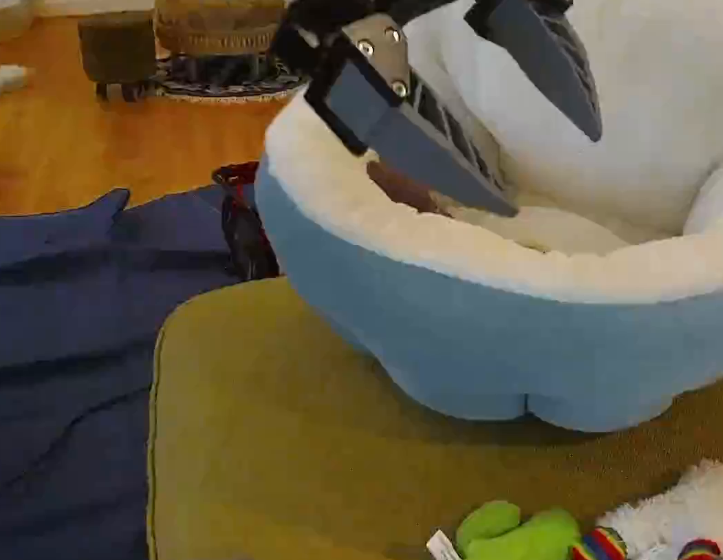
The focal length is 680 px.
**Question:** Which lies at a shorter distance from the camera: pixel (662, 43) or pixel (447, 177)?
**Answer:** Pixel (447, 177)

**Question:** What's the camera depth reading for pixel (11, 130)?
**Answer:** About 298.1 centimetres

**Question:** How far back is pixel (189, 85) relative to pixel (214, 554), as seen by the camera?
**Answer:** About 296.0 centimetres

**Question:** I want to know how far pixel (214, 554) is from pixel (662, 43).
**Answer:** About 51.6 centimetres

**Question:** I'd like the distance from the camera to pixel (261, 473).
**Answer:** About 50.3 centimetres

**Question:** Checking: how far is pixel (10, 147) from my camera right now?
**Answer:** About 281.9 centimetres

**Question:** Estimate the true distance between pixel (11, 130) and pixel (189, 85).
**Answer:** About 83.6 centimetres

